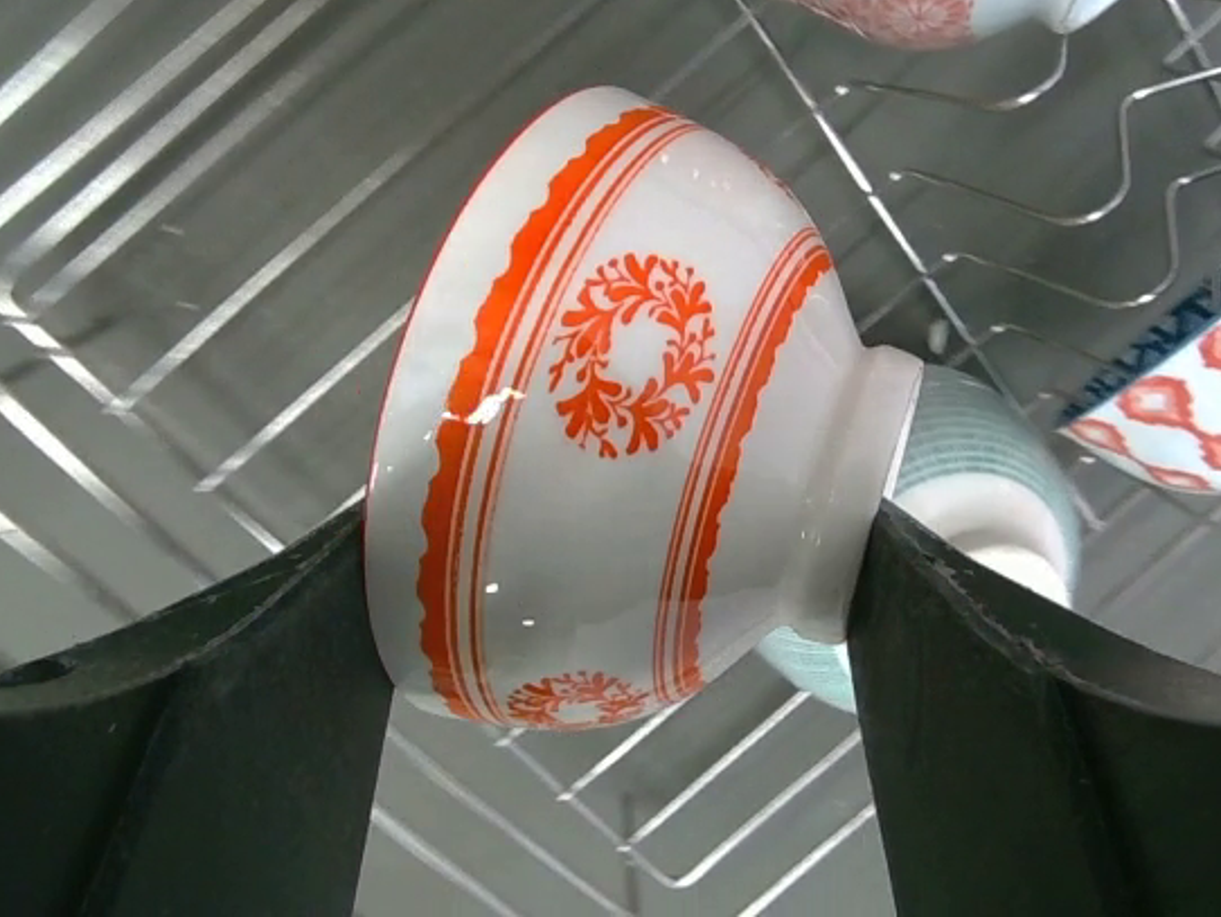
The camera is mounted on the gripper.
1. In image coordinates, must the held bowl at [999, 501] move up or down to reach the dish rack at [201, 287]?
Up
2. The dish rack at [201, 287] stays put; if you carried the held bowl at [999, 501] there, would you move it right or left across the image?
Left
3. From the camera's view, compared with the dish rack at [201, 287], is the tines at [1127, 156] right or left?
Right
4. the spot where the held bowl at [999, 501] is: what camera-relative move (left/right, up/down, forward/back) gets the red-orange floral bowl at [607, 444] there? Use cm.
Right 9.7 centimeters, then down 2.3 centimeters, then forward 11.8 centimeters
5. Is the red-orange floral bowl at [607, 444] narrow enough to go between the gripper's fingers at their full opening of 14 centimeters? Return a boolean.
True
